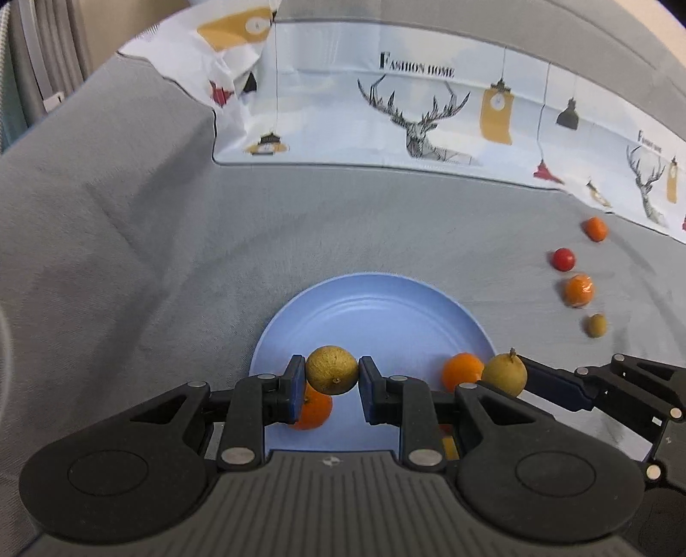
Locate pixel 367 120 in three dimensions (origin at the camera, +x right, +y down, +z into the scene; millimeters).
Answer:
(53, -272, 469)

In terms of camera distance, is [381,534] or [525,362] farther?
[525,362]

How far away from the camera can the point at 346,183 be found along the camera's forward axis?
38.4 cm

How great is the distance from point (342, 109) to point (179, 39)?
0.934ft

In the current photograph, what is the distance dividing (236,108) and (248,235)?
0.24 metres

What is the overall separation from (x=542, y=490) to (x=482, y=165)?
1.647 feet

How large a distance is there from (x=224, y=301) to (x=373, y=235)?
0.547 feet

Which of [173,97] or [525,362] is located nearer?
[525,362]

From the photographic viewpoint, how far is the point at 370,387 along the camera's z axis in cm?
11.1

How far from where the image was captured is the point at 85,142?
0.575 ft

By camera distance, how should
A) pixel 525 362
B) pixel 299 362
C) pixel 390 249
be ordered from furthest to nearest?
pixel 390 249, pixel 525 362, pixel 299 362

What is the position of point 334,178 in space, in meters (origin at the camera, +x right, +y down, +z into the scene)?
(-0.001, -0.138, 0.389)

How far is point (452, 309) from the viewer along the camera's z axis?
26.2 cm

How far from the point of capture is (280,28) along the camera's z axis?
367mm

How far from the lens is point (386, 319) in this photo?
267mm

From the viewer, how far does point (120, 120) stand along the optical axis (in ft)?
0.68

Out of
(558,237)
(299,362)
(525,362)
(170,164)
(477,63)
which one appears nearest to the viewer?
(299,362)

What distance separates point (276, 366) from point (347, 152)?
1.067 feet

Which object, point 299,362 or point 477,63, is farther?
point 477,63

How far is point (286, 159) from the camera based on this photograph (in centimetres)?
40.5

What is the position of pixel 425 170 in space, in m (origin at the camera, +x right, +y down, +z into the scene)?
(0.127, -0.164, 0.418)

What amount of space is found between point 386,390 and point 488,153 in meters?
0.51

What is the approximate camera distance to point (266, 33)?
0.36m
